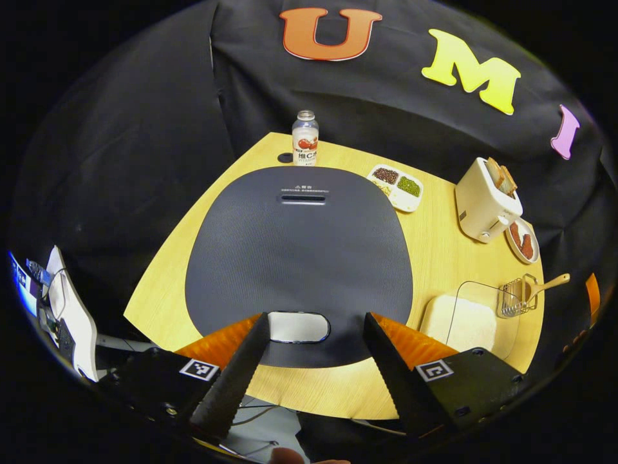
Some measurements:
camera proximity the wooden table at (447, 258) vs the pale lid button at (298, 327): the pale lid button
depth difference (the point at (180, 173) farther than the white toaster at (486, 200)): 14.3 inches
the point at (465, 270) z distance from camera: 13.6 inches
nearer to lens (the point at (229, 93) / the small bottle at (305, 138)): the small bottle at (305, 138)
